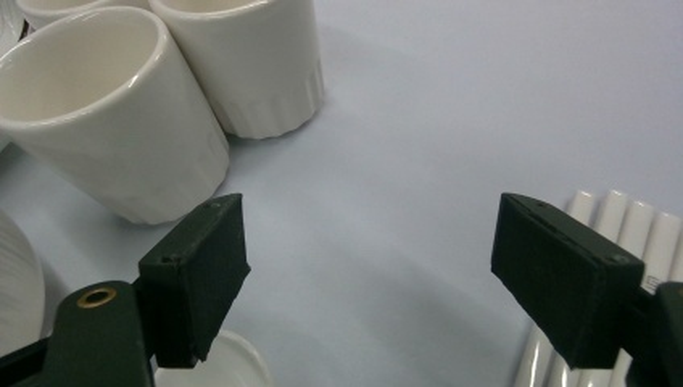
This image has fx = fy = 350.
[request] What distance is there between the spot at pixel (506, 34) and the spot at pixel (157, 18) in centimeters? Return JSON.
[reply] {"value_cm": 18.6}
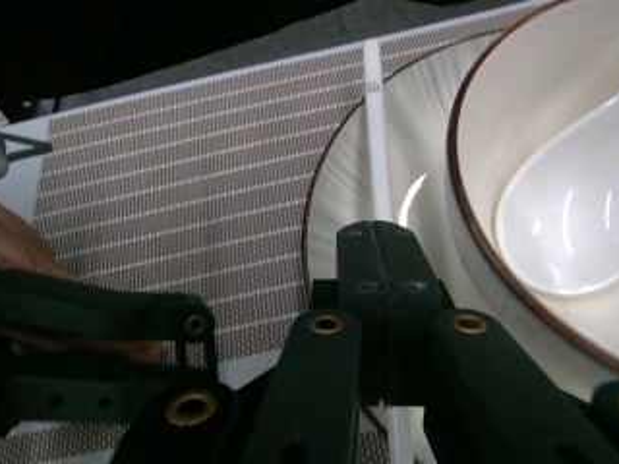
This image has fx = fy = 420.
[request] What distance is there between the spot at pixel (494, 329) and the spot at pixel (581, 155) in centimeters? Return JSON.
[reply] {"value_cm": 8.5}
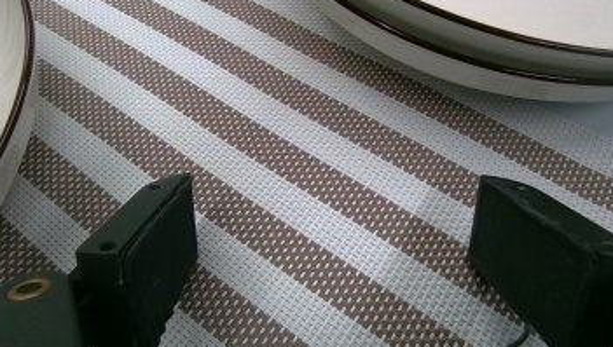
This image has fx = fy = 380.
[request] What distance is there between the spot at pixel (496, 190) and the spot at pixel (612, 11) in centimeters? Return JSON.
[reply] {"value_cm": 10.4}
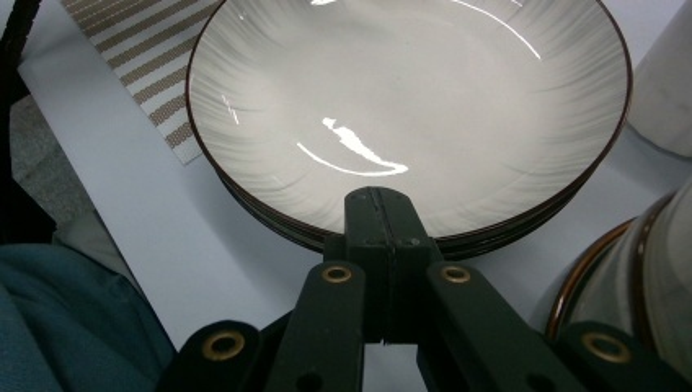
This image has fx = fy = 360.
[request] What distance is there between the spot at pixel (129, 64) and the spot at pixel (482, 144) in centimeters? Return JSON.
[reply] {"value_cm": 22.8}
